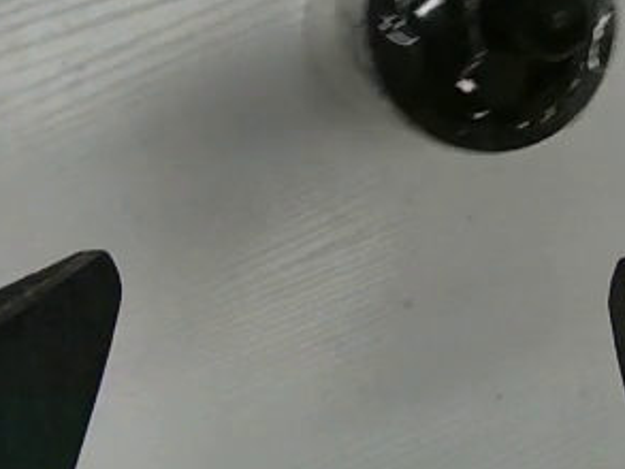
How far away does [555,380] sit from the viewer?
32.5 cm

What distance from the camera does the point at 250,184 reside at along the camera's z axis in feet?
0.965

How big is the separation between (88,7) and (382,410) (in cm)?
17.8

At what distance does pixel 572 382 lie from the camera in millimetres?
327

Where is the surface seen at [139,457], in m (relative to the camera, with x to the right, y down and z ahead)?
(-0.061, 0.079, 0.312)

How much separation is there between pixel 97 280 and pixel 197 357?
0.164m

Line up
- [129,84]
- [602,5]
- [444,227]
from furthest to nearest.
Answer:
[444,227] > [129,84] > [602,5]

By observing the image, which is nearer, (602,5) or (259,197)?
(602,5)

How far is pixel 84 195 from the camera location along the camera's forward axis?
0.289 m

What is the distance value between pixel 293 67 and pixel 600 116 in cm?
11.7

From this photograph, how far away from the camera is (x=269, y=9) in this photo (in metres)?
0.282

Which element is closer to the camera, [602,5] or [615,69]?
[602,5]

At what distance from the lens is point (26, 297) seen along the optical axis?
0.404 ft

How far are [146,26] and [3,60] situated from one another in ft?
0.153

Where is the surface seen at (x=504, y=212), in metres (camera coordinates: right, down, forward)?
(0.072, -0.009, 0.307)

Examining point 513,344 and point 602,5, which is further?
point 513,344

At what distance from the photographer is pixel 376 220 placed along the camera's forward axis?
30.2 cm

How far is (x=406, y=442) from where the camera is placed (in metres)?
0.323

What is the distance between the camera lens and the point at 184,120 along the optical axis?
11.30 inches

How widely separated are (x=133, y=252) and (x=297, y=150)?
0.066 metres

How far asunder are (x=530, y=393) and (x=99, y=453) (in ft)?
0.532

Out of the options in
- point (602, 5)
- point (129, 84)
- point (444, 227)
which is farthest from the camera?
point (444, 227)

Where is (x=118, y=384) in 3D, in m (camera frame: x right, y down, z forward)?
(-0.067, 0.052, 0.305)
